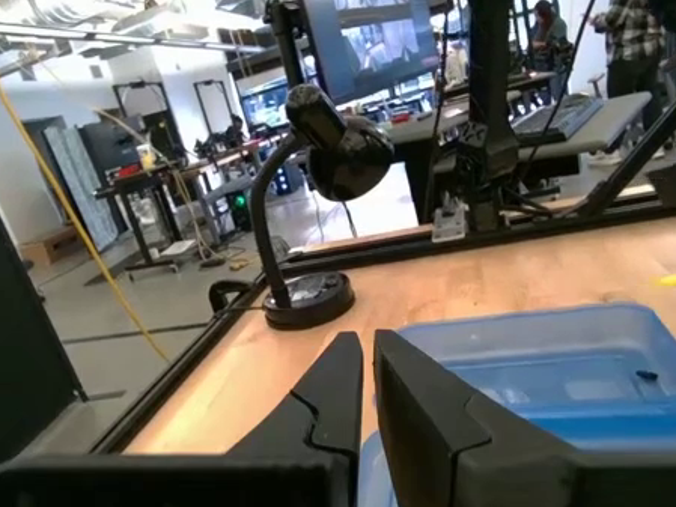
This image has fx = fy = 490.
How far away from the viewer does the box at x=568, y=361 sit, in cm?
43 cm
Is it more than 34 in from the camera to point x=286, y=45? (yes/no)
Yes
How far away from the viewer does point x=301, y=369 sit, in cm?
54 cm
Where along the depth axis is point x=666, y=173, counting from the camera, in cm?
43 cm
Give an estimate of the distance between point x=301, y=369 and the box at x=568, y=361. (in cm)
27 cm
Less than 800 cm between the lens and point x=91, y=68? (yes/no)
Yes
